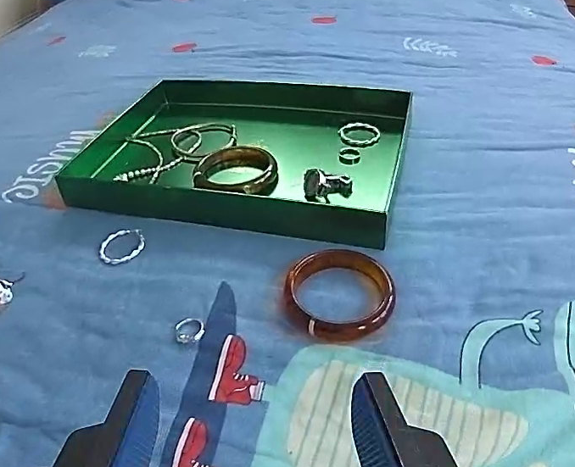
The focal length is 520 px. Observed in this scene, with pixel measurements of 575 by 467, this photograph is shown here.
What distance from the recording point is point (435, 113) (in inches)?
22.08

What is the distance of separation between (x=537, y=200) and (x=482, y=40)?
461 millimetres

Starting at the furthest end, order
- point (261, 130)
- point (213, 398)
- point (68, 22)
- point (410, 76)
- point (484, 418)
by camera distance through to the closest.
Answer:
1. point (68, 22)
2. point (410, 76)
3. point (261, 130)
4. point (213, 398)
5. point (484, 418)

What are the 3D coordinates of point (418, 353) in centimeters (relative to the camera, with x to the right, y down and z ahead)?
(8.2, 7.3, 31.2)

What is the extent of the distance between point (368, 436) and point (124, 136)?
503mm

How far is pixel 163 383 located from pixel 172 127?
34.2cm

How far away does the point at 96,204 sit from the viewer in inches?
17.78

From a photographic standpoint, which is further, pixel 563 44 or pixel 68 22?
pixel 68 22

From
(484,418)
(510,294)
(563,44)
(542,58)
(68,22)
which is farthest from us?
(68,22)

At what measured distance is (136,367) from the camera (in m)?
0.321

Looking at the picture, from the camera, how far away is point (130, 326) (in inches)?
13.67

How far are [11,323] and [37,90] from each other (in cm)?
52.1

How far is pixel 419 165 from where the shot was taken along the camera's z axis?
47.6 cm

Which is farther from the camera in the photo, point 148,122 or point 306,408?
point 148,122

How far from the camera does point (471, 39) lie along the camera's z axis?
30.43 inches

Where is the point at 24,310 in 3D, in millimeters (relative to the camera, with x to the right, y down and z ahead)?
(-207, 60, 372)

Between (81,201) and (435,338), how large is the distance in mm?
329

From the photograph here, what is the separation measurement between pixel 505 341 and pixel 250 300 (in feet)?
0.567

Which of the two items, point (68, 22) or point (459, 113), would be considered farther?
point (68, 22)

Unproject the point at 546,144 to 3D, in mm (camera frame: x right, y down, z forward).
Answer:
(271, -93, 493)

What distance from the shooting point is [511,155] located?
479mm

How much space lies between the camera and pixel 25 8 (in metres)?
1.628

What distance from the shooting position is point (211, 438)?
0.280m
